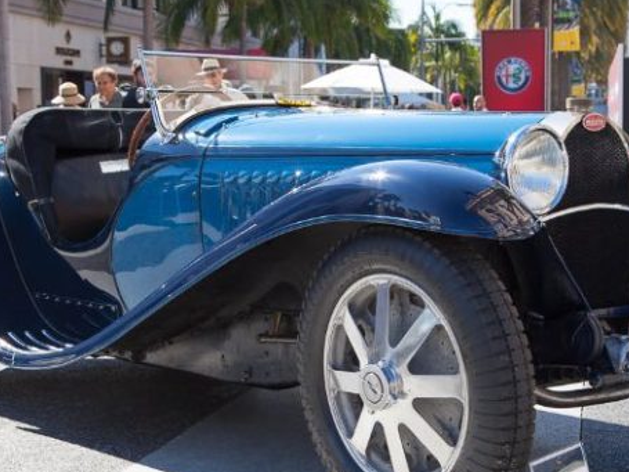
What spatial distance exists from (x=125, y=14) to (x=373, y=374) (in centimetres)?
3588

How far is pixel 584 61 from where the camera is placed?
45439 millimetres

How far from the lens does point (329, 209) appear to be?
3441mm

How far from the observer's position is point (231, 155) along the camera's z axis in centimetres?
434

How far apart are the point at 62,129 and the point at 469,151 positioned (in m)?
2.37

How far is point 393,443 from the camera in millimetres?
3399

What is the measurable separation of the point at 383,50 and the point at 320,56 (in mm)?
14500

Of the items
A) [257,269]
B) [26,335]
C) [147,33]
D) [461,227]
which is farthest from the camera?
[147,33]

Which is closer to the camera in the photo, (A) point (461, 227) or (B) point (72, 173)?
(A) point (461, 227)

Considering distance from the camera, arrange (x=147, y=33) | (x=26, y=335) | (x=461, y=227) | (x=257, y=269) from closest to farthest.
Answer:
1. (x=461, y=227)
2. (x=257, y=269)
3. (x=26, y=335)
4. (x=147, y=33)

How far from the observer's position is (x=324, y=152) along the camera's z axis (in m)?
4.04

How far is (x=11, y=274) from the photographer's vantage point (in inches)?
207

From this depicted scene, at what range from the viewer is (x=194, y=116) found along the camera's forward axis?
4.68 meters

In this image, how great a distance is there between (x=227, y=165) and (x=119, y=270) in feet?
2.64

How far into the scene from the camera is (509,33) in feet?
45.3

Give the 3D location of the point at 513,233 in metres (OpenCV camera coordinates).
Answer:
(0.53, -0.01, 3.13)

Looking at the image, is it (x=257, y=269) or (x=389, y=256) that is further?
(x=257, y=269)

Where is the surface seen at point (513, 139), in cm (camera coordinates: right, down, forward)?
(59, -29, 349)

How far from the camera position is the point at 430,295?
10.7ft

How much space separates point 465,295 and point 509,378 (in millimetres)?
254

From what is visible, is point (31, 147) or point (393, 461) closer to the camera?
point (393, 461)

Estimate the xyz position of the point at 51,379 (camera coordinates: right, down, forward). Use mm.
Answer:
(-1264, 694, 5762)

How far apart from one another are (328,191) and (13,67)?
93.8 feet
